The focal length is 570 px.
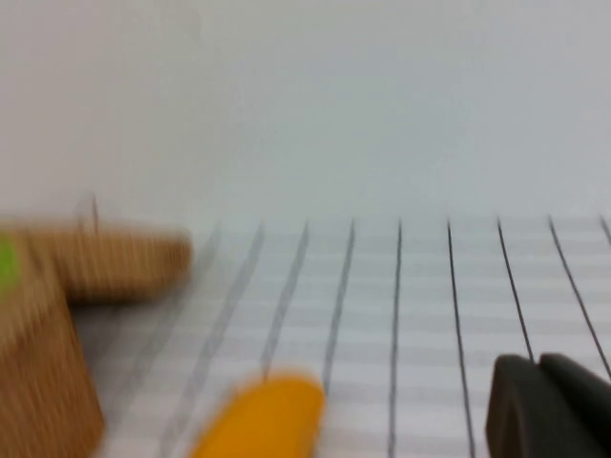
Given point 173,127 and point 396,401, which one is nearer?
point 396,401

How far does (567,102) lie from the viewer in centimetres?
52.4

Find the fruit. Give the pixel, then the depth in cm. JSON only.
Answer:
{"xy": [259, 420], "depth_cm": 33.2}

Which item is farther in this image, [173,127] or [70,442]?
[173,127]

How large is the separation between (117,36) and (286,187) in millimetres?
227

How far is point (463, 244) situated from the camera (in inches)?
20.85

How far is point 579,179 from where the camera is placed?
55.6cm

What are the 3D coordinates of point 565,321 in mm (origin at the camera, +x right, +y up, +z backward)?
(199, -64, -429)

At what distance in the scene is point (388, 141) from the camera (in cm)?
56.8

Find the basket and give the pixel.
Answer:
(38,383)

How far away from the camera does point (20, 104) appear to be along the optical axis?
0.63 m

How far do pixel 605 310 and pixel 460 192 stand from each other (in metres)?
0.18

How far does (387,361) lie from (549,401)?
12.11 inches

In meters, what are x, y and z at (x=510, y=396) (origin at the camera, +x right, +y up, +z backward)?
(0.037, -0.028, -0.100)

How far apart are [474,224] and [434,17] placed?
19.6cm

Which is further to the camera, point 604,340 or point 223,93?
point 223,93

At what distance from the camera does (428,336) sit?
0.42m

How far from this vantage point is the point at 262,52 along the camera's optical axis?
0.56 metres

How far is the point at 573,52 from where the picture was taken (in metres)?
0.50
